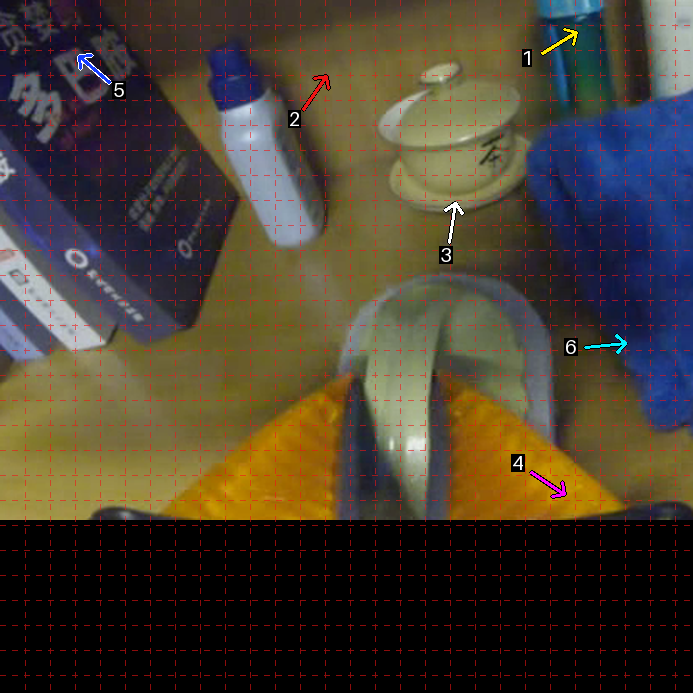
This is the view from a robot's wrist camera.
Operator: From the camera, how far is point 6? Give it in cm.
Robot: 16.5
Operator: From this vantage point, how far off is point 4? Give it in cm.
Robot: 8.8
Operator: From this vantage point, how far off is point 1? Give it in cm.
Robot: 23.4
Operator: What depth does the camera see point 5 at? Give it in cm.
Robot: 27.6
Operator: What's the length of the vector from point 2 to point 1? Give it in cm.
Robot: 16.9
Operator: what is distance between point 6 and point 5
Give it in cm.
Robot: 32.1
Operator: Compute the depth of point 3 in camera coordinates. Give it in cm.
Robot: 28.6
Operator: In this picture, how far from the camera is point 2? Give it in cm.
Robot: 34.2
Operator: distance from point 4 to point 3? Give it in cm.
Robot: 21.6
